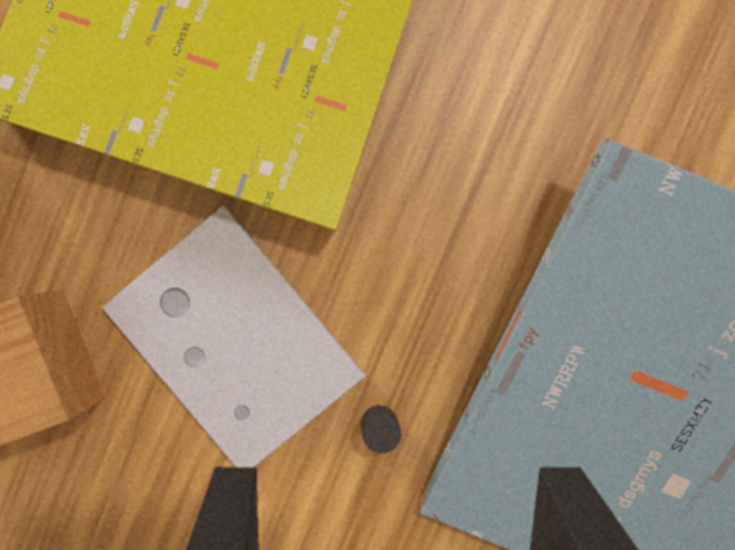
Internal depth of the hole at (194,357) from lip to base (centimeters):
0.3
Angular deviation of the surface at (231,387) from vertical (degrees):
90
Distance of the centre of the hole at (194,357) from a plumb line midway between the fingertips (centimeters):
7.0
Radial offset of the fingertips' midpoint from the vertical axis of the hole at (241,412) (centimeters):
5.8
